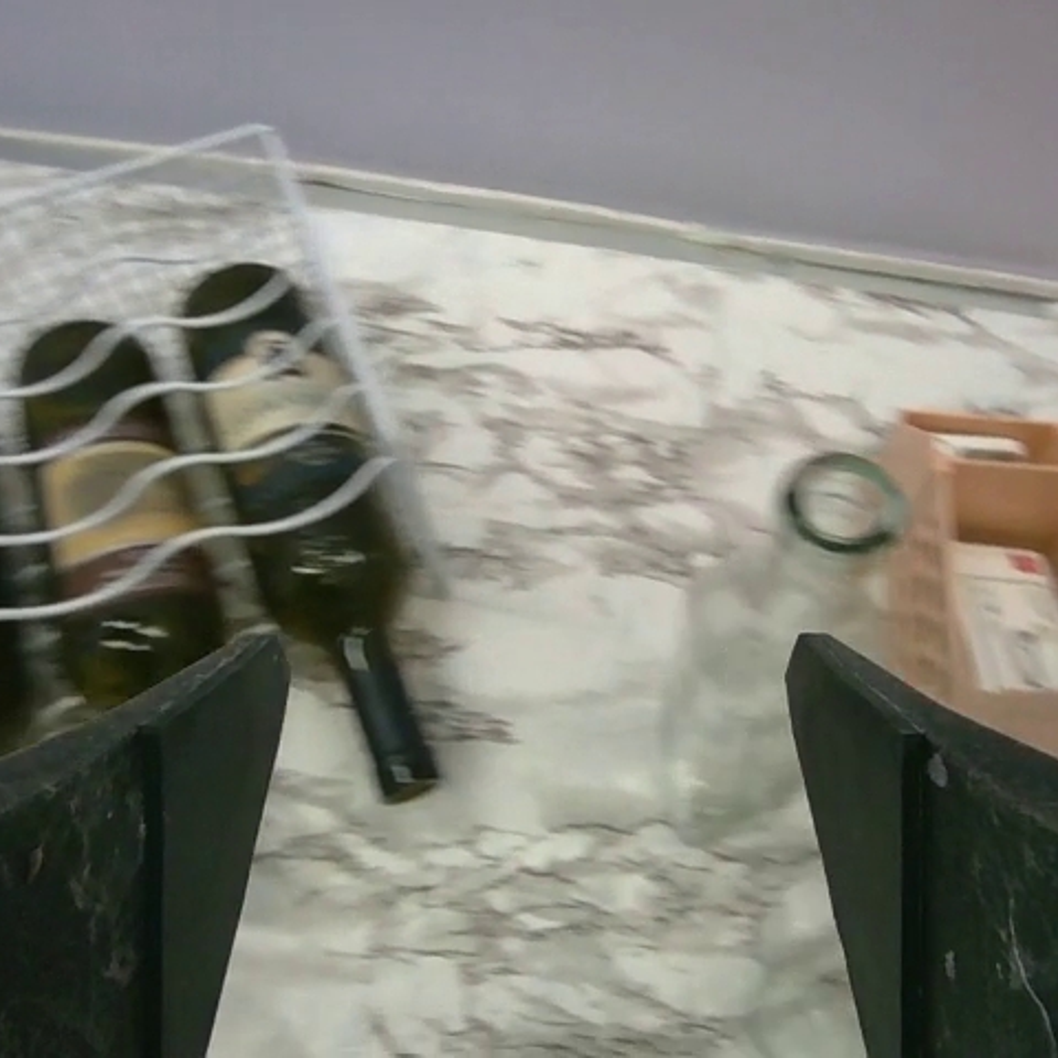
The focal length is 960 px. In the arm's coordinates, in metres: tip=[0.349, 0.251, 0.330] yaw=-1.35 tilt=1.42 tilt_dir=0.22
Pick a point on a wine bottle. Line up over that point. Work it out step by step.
Wine bottle: pixel (331, 563)
Where the gripper would land: (578, 953)
Offset right in the image ≈ -0.109 m
Offset up in the image ≈ 0.154 m
Image right, in the arm's axes = (cos(yaw), sin(yaw)) = (cos(-1.35), sin(-1.35)) = (0.219, -0.976)
Image up, in the arm's axes = (-sin(yaw), cos(yaw)) = (0.976, 0.219)
Move = offset right · image right + offset up · image up = -0.109 · (0.219, -0.976) + 0.154 · (0.976, 0.219) = (0.126, 0.140) m
Target = tip + move = (0.349, 0.251) + (0.126, 0.140) = (0.475, 0.391) m
Length of the move = √(0.126² + 0.140²) = 0.188 m
Lined up before the move (within 0.02 m)? 0.188 ≥ 0.02, so no
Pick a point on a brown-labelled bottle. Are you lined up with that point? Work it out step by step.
Brown-labelled bottle: pixel (144, 633)
Where the gripper would land: (578, 953)
Offset right in the image ≈ -0.188 m
Offset up in the image ≈ 0.120 m
Image right, in the arm's axes = (cos(yaw), sin(yaw)) = (cos(-1.35), sin(-1.35)) = (0.219, -0.976)
Image up, in the arm's axes = (-sin(yaw), cos(yaw)) = (0.976, 0.219)
Move = offset right · image right + offset up · image up = -0.188 · (0.219, -0.976) + 0.120 · (0.976, 0.219) = (0.076, 0.210) m
Target = tip + move = (0.349, 0.251) + (0.076, 0.210) = (0.425, 0.461) m
Length of the move = √(0.076² + 0.210²) = 0.223 m
Lined up (within 0.02 m)? 0.223 ≥ 0.02, so no
